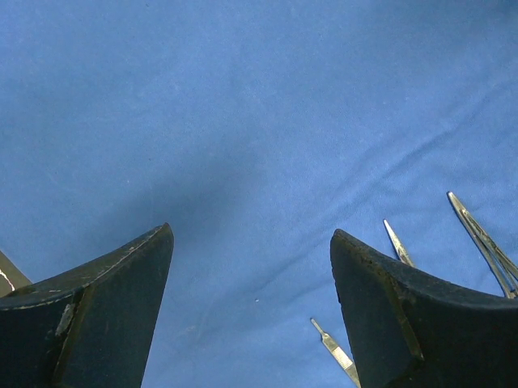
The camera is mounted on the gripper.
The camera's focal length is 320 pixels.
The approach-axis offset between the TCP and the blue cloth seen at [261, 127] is 0.101 m.
